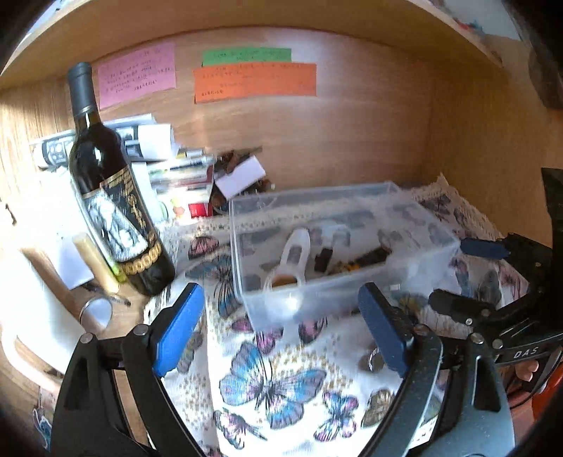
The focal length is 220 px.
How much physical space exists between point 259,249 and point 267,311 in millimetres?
133

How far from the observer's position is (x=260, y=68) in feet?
0.914

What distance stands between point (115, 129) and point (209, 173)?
0.142 metres

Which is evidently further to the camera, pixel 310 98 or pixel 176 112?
pixel 310 98

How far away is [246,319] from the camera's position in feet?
0.694

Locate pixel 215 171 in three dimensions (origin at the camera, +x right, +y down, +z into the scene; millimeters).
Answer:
(-97, -83, 299)

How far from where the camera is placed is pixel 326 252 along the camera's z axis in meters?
0.290

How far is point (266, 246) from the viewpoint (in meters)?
0.305

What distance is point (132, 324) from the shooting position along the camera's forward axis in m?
0.201

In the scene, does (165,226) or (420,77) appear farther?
(420,77)

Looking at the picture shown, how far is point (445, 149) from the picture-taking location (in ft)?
1.225

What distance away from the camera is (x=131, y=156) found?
205 millimetres

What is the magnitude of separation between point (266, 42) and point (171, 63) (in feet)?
0.506

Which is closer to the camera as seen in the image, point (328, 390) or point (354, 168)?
point (328, 390)

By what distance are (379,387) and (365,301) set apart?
0.427ft

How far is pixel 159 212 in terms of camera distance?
0.820ft

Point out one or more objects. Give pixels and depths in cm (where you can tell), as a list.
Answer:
- clear plastic box (345, 288)
- butterfly-print cloth (274, 383): 15.6 cm
- small white carton (239, 176): 30.7 cm
- wooden side wall (475, 141)
- dark bar (369, 258): 26.5 cm
- dark wine bottle (109, 197): 15.6 cm

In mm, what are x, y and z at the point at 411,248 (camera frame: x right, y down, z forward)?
(204, 32, 296)
